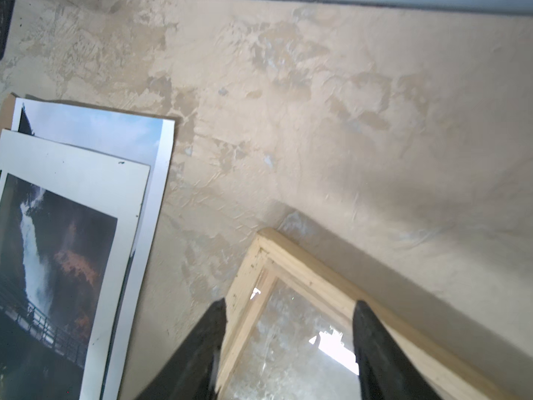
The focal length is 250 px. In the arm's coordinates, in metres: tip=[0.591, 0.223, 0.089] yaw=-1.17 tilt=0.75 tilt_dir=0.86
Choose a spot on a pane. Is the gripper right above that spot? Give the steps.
Pane: pixel (286, 369)
Spot straight below the gripper: (316, 292)
Gap right in the image: about -0.028 m
Gap up in the image: about -0.050 m
Image right, in the arm's axes = (cos(yaw), sin(yaw)) = (cos(-1.17), sin(-1.17)) = (0.390, -0.921)
Image up, in the arm's axes = (-sin(yaw), cos(yaw)) = (0.921, 0.390)
Move = gap right * image right + gap up * image up = -0.028 * (0.390, -0.921) + (-0.050) * (0.921, 0.390) = (-0.057, 0.006) m
New position = tip + move = (0.591, 0.223) + (-0.057, 0.006) = (0.534, 0.229) m
Distance to move = sqrt((-0.057)^2 + 0.006^2) = 0.057 m
Lined up (within 0.02 m)? 0.057 >= 0.02, so no
